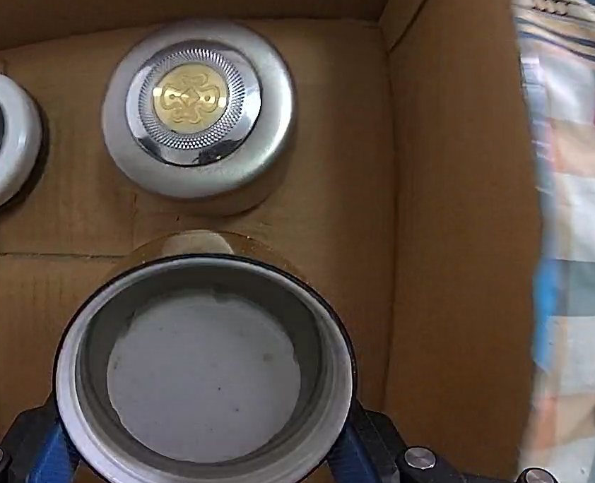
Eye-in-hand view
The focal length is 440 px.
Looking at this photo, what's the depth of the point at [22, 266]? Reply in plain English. Roughly 187 millimetres from the viewpoint.
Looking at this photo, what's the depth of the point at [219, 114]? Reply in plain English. Roughly 137 millimetres from the viewpoint.
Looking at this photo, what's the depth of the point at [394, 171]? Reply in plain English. Roughly 198 millimetres from the viewpoint.
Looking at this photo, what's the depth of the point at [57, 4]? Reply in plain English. Roughly 162 millimetres from the viewpoint.
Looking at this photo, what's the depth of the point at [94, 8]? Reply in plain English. Roughly 172 millimetres from the viewpoint.
